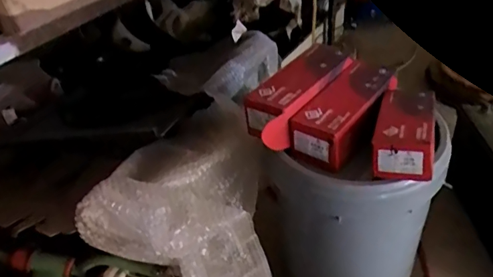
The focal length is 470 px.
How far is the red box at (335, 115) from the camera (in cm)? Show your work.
Edge pixels: (364, 62), (308, 163)
Actual span ≈ 20.0 cm
Span in pixels = √((364 − 308)² + (163 − 62)²) = 115 px
Depth = focal length × actual span / span in pixels = 470 × 20.0 / 115 = 81.7 cm
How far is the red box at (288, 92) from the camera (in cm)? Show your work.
Edge pixels: (249, 133), (346, 54)
Actual span ≈ 22.5 cm
Span in pixels = √((346 − 249)² + (133 − 54)²) = 125 px
Depth = focal length × actual span / span in pixels = 470 × 22.5 / 125 = 84.6 cm
